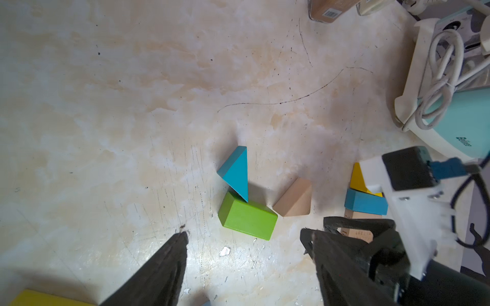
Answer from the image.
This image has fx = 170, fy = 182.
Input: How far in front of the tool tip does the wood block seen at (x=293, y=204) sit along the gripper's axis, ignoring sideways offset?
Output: 9.7 cm.
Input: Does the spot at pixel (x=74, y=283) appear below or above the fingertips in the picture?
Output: Below.
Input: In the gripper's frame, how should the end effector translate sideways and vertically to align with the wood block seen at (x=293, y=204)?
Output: Right by 5.9 cm, down by 6.8 cm.
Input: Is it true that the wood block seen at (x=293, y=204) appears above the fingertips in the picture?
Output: Yes.
